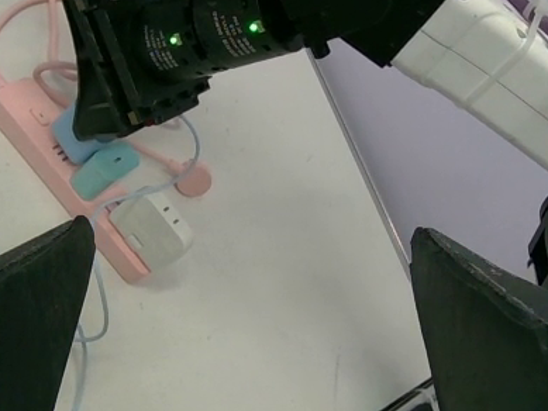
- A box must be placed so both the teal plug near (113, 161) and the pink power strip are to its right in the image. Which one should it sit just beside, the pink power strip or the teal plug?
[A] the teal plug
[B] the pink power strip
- B
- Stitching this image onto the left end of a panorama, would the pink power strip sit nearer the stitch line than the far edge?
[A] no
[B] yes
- A
